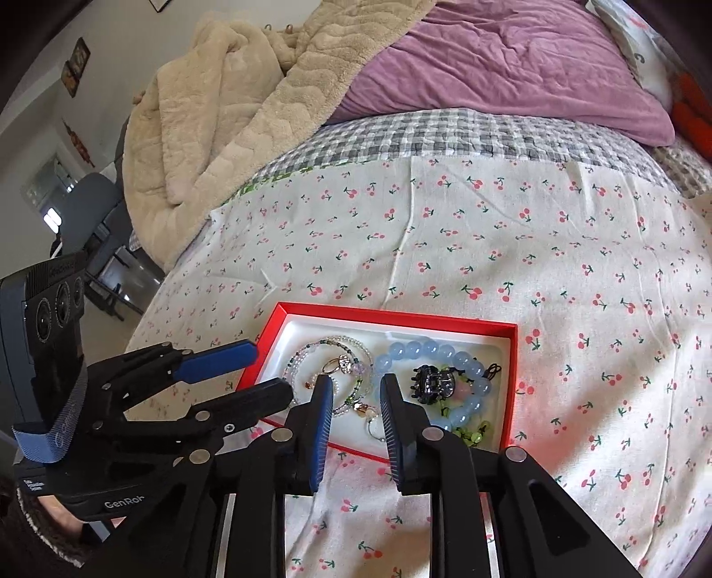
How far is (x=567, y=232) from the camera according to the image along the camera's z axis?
0.701ft

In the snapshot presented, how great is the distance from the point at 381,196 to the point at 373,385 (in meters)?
0.240

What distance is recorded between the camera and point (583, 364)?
15.3 cm

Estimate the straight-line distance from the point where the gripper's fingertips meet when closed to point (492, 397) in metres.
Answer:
0.078

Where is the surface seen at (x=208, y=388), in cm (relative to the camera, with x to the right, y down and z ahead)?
(-15.7, 8.0, 25.2)

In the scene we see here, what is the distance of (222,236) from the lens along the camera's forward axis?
0.453 m

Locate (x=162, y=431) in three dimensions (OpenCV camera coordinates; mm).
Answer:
(-81, 49, 84)

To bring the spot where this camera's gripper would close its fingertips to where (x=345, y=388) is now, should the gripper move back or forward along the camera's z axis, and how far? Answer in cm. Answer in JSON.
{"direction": "forward", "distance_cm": 5.1}

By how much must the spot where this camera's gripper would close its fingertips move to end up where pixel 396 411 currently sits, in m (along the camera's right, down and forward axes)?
(0.012, -0.003, -0.042)

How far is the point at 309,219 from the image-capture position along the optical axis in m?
0.355

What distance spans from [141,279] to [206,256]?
2.556 meters

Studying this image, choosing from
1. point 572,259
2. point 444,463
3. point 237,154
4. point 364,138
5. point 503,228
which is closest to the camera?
point 444,463

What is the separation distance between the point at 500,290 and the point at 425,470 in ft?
0.592

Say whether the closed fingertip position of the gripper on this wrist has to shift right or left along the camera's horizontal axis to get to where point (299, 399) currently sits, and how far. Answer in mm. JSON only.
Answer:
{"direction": "left", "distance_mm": 42}

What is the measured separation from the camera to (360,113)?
18.16 inches

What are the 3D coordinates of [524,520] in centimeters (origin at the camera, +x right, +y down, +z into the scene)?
(3.7, 4.6, 3.9)

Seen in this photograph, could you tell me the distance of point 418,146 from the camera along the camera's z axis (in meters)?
0.311

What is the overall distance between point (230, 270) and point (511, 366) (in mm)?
348

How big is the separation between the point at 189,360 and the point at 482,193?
31.6 centimetres

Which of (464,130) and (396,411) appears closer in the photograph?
(396,411)

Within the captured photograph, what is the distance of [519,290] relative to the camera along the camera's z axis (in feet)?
0.646

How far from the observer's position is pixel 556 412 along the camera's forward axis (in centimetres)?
14.7

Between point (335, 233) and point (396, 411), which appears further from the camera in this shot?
point (335, 233)

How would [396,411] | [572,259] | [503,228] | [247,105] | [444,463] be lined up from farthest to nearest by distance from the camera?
[247,105] > [503,228] > [572,259] > [396,411] > [444,463]

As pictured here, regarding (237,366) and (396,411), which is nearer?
(396,411)

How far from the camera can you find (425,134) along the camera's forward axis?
0.319 meters

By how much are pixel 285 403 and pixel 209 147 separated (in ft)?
2.367
